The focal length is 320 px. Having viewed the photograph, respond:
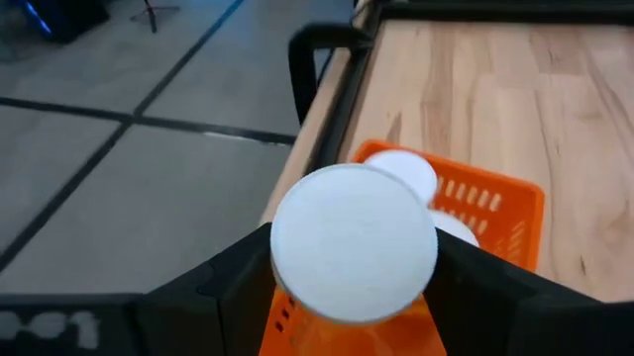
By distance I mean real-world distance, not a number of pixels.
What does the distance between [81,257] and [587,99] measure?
1.520 m

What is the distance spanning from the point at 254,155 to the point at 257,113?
0.961ft

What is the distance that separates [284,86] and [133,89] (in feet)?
2.998

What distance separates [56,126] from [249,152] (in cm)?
115.3

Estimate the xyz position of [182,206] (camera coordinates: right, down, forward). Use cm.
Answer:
(-56.2, 10.2, 131.6)

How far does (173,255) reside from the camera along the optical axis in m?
1.181

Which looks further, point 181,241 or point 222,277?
point 181,241

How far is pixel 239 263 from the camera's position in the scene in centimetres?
7.4

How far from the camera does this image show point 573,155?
264mm

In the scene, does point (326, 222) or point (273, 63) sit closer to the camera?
point (326, 222)

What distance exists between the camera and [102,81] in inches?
77.05

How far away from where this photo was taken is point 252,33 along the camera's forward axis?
2.161m

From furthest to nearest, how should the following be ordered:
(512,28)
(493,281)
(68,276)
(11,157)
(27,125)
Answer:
(27,125) → (11,157) → (68,276) → (512,28) → (493,281)

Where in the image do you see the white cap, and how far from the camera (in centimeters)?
[354,242], 8.3 centimeters

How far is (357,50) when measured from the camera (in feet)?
1.202

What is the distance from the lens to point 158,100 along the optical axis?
1776 millimetres

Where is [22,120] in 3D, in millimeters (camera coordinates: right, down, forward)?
(-1676, -346, 1791)

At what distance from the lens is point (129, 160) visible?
1.508 m
